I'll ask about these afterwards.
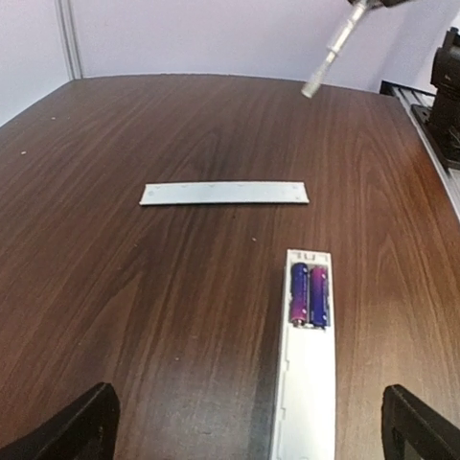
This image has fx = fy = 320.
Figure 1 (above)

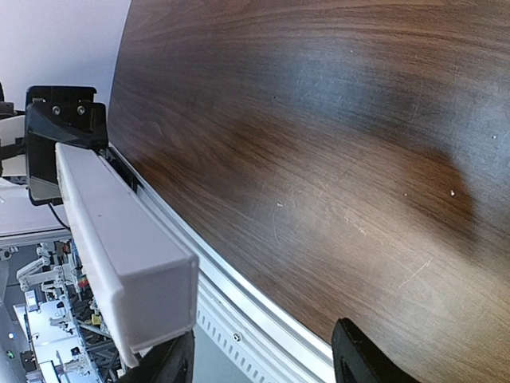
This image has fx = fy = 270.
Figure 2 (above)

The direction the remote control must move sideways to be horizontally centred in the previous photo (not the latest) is left.
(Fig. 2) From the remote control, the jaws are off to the right as seen in the photo.
